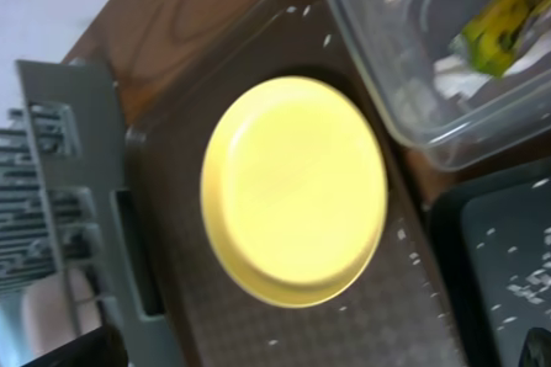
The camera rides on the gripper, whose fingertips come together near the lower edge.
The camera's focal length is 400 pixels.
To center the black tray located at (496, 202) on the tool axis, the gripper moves 11 cm to the right and 3 cm down.
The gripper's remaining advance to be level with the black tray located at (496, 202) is 17 cm.
